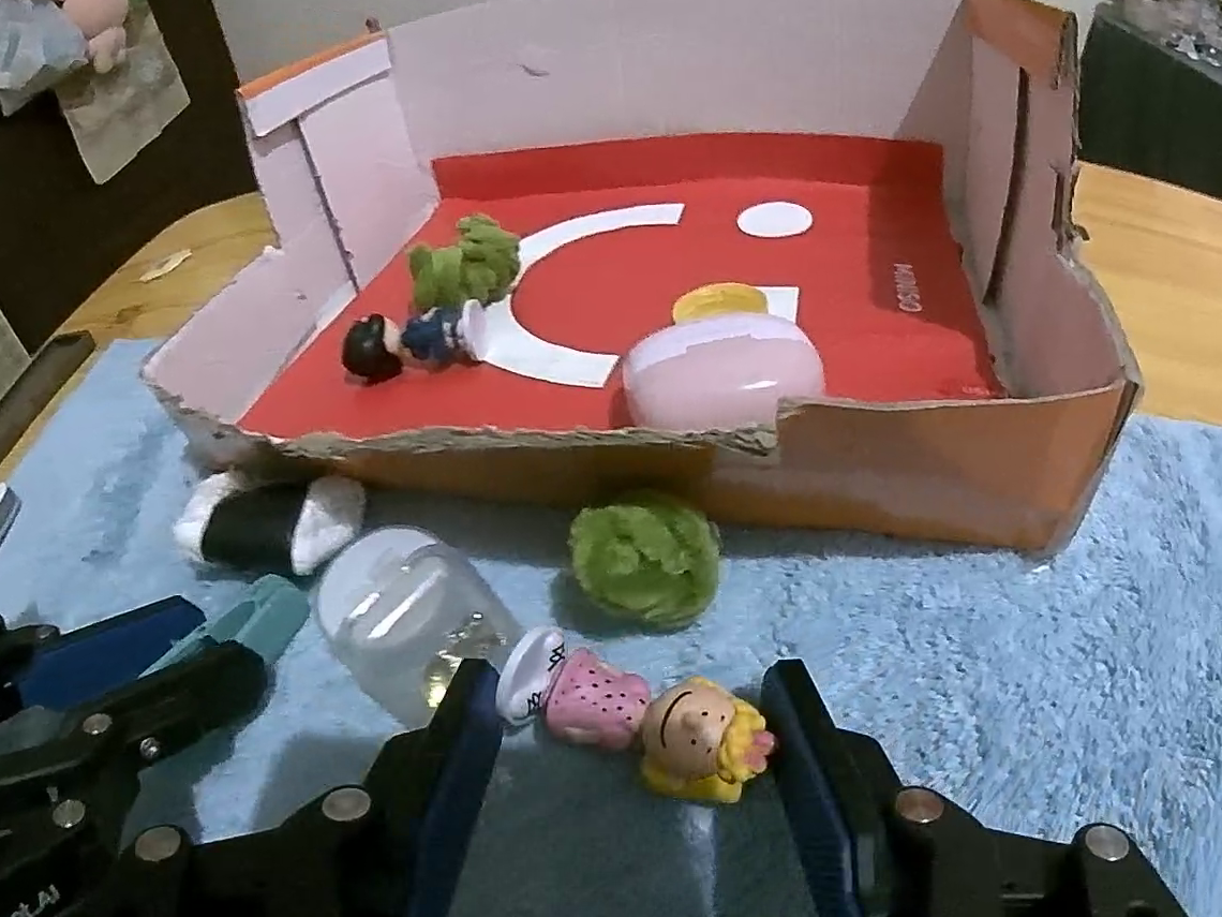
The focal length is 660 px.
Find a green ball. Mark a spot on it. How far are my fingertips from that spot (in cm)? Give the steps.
Where the fingertips would meet: at (627, 716), depth ≈ 12.9 cm
Green ball: at (643, 558), depth ≈ 12.9 cm
Forward = object depth - fingertip depth = 12.9 - 12.9 = 0.0 cm
Right of the fingertips ≈ 0.3 cm
Down from the fingertips ≈ -3.2 cm
Distance = √(forward² + right² + down²) = √(0.0² + 0.3² + (-3.2)²) = 3.2 cm
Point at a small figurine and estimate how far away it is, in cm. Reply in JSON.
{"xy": [632, 719], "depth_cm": 11.7}
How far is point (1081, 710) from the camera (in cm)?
11.8
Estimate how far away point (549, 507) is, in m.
0.169
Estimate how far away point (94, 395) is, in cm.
26.5
